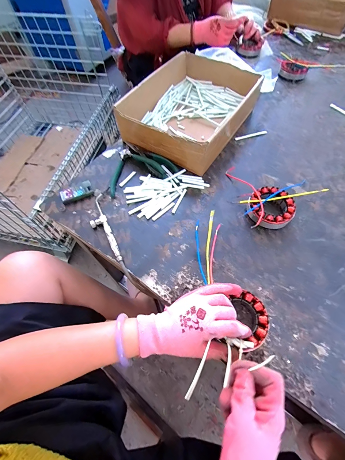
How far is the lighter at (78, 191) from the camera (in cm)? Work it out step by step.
Edge pixels: (60, 198), (91, 186)
Actual span ≈ 7.3 cm
Apparent span = √((91 − 60)² + (198 − 186)²) = 33 px
Focal length ≈ 220 px
Depth = focal length × actual span / apparent span = 220 × 7.3 / 33 = 48.7 cm
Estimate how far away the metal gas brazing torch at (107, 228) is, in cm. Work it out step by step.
Edge pixels: (99, 193), (120, 263)
Actual span ≈ 14.3 cm
Apparent span = √((120 − 99)² + (263 − 193)²) = 73 px
Depth = focal length × actual span / apparent span = 220 × 14.3 / 73 = 43.1 cm
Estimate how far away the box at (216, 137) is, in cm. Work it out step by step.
Edge pixels: (128, 92), (232, 139)
Actual span ≈ 29.0 cm
Apparent span = √((232 − 128)² + (139 − 92)²) = 114 px
Depth = focal length × actual span / apparent span = 220 × 29.0 / 114 = 56.0 cm
